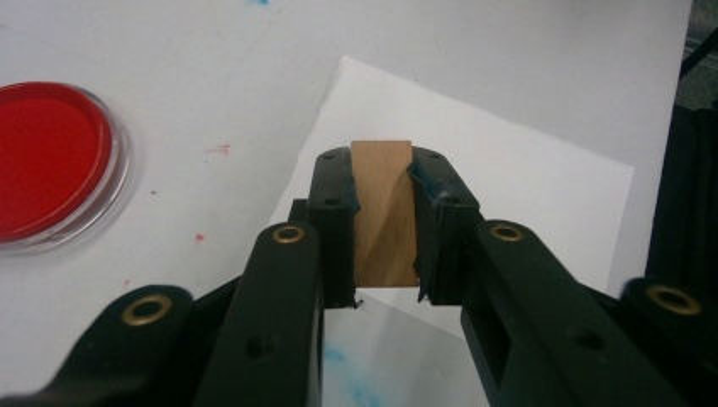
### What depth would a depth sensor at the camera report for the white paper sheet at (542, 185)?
171 mm

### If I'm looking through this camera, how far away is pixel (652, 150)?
177 mm

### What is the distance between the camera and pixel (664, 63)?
194 mm

